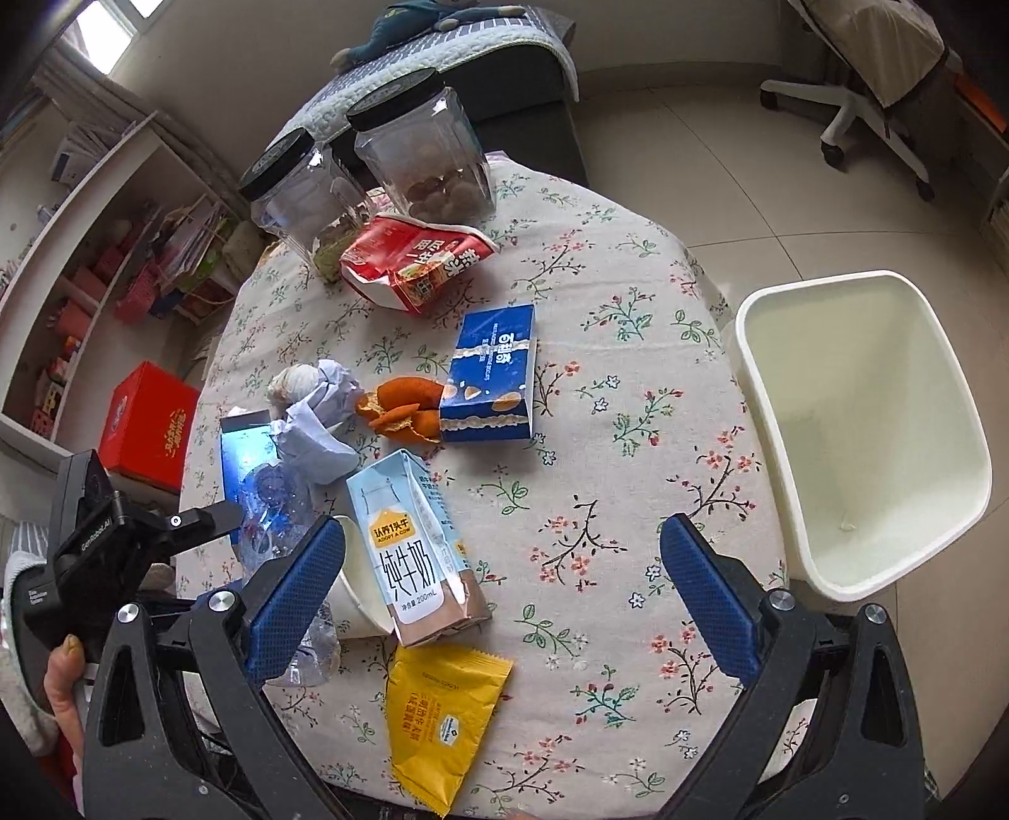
width (the blue biscuit box at (489,388)) (millimetres): 57
the blue biscuit box at (489,388) to the yellow sachet at (443,693) dist (millimetres): 197
the yellow sachet camera range (millimetres): 194
